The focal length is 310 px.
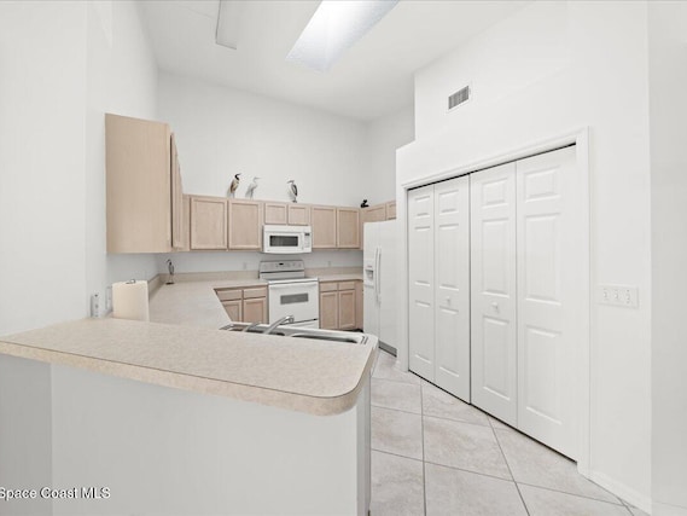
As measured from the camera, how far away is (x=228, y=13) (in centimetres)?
272

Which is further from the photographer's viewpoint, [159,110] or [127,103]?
[159,110]

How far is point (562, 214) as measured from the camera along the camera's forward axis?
6.77ft

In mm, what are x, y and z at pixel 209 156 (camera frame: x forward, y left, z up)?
(4338, 1947, 1463)

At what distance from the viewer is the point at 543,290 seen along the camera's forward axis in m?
2.18

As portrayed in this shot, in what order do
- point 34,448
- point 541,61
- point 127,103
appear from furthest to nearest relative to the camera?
point 541,61
point 127,103
point 34,448

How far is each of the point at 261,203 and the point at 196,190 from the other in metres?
0.90

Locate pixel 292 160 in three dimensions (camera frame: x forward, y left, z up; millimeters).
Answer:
(5035, 857, 1621)

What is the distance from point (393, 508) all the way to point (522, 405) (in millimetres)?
1272

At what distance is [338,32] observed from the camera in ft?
10.6

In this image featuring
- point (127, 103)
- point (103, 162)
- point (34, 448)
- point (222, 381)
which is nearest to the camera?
point (222, 381)

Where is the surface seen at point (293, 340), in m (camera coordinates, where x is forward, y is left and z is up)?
(1.04, 0.17, -0.28)

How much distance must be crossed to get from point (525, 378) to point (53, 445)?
2.68m

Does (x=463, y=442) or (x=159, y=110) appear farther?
(x=159, y=110)

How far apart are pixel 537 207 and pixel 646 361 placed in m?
1.08

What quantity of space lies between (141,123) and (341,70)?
2940 millimetres

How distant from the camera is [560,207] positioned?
2070 mm

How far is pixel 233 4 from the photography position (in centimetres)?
260

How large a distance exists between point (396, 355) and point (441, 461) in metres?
1.90

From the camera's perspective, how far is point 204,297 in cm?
283

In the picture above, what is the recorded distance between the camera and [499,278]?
8.19ft

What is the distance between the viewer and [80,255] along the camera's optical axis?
49.1 inches

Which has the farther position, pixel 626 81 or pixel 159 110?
pixel 159 110
